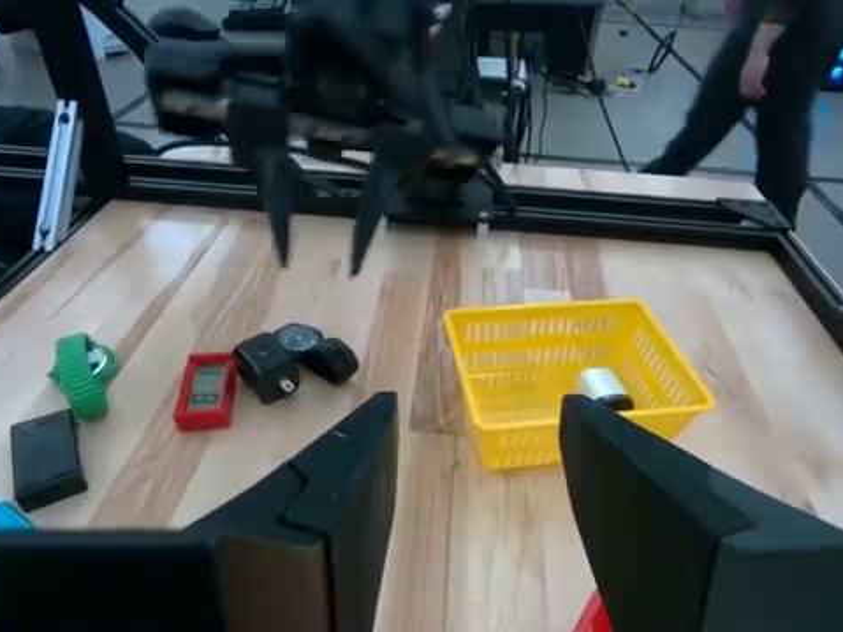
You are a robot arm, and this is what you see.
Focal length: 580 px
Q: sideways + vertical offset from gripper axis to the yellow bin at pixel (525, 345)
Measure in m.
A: It's 0.066 m to the right and 0.117 m down in the gripper's frame.
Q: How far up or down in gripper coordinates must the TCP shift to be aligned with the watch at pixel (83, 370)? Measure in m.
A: For the arm to point straight at the watch at pixel (83, 370), its up/down shift in the gripper frame is 0.110 m down.
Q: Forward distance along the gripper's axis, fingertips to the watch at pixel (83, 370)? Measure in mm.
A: It's 246 mm.
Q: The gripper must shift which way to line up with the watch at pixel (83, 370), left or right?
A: The answer is left.
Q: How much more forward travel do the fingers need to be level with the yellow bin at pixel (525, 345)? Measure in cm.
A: Approx. 30.5 cm.
